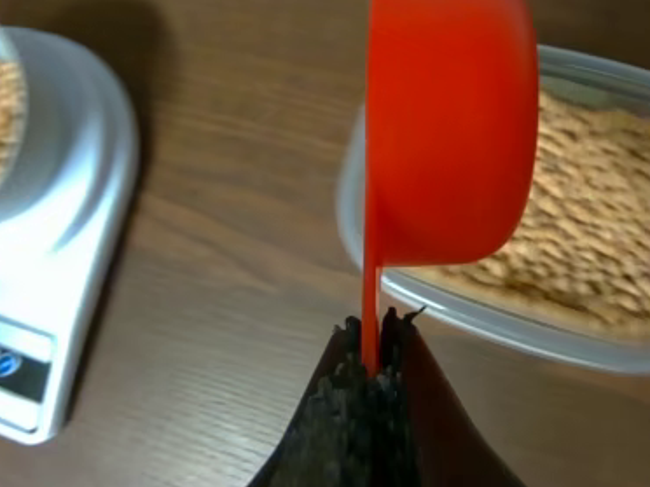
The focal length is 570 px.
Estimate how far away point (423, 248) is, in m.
0.097
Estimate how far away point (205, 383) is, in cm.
31.0
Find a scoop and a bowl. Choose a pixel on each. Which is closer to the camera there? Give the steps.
Scoop: pixel (453, 98), depth ~ 9.1 cm
Bowl: pixel (600, 84), depth ~ 23.8 cm
Comparison: 9.1 < 23.8
Closer: scoop
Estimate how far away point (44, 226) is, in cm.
29.9
